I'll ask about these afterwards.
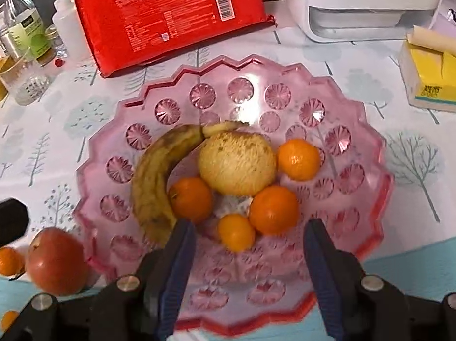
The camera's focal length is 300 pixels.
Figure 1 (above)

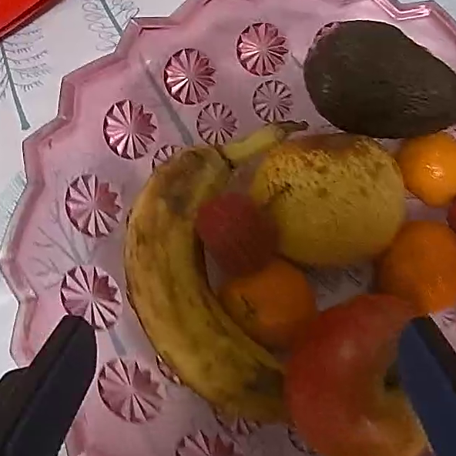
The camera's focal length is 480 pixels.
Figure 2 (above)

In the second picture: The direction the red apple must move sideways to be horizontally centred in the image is left.
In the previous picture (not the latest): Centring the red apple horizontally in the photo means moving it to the right.
